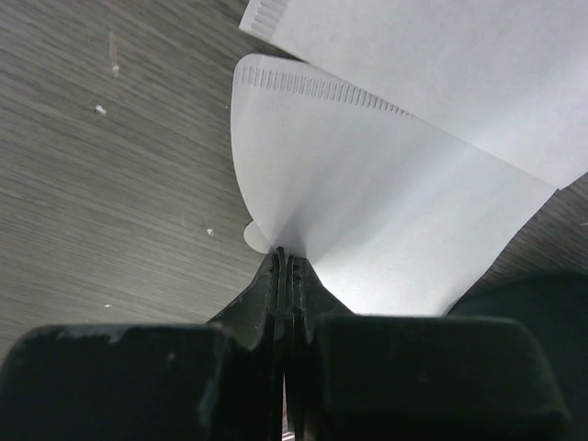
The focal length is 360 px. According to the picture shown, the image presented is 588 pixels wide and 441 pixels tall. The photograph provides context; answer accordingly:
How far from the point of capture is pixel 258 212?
13.2 cm

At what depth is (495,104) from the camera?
0.105 m

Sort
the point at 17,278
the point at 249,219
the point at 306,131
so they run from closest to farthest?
the point at 306,131 < the point at 249,219 < the point at 17,278

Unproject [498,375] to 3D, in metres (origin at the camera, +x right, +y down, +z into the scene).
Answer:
(0.018, 0.013, 0.031)

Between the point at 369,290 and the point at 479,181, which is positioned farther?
the point at 369,290

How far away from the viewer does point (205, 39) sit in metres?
0.094

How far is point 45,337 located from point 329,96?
91 millimetres

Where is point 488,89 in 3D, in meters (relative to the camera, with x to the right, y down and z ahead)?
(0.055, -0.038, 0.102)

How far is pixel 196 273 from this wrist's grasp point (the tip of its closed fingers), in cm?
4.0

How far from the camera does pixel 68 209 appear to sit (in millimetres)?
131

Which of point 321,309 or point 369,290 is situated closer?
point 321,309

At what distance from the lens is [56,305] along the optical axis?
16.9cm

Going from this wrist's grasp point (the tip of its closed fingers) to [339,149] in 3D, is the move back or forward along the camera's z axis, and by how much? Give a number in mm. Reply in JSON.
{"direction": "back", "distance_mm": 34}

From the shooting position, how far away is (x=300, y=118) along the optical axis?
0.355 feet

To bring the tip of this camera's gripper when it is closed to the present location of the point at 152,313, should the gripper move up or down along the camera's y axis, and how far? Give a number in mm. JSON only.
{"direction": "down", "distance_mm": 26}

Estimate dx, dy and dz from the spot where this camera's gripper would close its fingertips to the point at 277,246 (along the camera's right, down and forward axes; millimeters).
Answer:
(-4, -9, -5)

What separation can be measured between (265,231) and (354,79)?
0.064 metres

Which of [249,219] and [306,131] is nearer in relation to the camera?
[306,131]

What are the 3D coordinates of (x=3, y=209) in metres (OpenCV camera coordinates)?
(-0.107, -0.005, 0.131)

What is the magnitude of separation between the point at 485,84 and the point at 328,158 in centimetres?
4.9

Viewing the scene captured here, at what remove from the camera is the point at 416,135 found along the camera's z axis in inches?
4.42

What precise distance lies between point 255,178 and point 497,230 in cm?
9.6

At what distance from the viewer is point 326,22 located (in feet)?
0.298

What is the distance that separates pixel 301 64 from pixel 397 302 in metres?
0.118

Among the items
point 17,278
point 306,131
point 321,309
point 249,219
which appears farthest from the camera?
point 17,278

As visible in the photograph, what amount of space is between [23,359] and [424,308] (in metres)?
0.170

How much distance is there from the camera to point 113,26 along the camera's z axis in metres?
0.092
